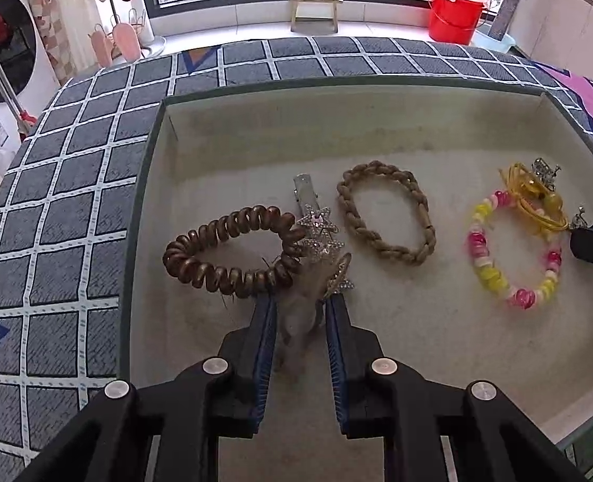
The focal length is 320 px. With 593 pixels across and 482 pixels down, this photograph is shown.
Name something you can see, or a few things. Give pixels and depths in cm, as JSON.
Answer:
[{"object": "feathery pale hair ornament", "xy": [298, 324], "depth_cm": 12.8}]

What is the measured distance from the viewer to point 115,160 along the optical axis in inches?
7.38

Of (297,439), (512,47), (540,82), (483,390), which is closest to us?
(483,390)

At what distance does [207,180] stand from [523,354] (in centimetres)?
18.6

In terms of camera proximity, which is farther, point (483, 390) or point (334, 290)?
point (334, 290)

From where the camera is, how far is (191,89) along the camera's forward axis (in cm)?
22.9

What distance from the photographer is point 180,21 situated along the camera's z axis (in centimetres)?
144.2

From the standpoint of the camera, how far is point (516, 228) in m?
0.153

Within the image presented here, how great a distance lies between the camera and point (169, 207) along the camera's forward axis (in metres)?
0.158

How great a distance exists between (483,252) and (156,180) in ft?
0.537

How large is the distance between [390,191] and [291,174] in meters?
0.054

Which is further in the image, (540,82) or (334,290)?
(540,82)

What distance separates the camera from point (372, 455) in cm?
10.3

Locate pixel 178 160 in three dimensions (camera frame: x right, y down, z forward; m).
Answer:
(-0.069, -0.046, 0.176)

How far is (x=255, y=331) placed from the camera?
9.4cm

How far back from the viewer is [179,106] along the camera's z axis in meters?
0.169

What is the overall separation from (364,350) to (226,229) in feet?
0.275

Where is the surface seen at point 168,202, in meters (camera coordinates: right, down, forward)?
(-0.066, -0.019, 0.158)
